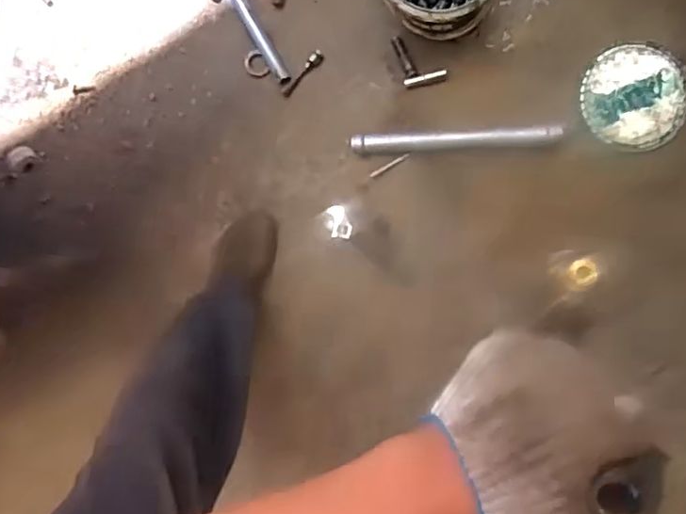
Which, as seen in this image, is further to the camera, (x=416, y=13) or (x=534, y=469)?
(x=416, y=13)

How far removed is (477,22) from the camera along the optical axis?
103.9cm

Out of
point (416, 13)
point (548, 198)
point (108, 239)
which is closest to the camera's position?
point (416, 13)

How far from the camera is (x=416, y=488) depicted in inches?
11.89

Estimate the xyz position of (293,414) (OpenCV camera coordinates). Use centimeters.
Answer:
(-8.6, 28.7, 113.8)

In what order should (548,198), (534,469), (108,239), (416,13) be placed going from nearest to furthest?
(534,469) < (416,13) < (548,198) < (108,239)

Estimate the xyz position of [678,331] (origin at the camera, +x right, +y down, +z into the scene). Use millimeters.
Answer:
(616, 137, 1043)

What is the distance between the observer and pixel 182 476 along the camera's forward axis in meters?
0.621

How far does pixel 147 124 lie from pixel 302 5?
36.9cm

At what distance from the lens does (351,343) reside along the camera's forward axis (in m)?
1.129

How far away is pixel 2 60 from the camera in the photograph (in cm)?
122.9

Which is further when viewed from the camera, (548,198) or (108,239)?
(108,239)

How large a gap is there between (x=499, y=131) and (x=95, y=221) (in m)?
0.767

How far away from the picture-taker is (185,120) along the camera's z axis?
1.158 metres

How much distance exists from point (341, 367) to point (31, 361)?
0.547m

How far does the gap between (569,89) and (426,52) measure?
0.272 meters

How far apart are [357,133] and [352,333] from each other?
37.4 centimetres

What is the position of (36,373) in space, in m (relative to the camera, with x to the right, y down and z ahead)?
(-0.536, 0.202, 1.149)

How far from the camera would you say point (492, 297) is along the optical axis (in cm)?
107.4

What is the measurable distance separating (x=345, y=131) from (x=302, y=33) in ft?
0.667

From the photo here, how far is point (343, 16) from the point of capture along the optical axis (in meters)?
1.111

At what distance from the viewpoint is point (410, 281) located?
1114 mm
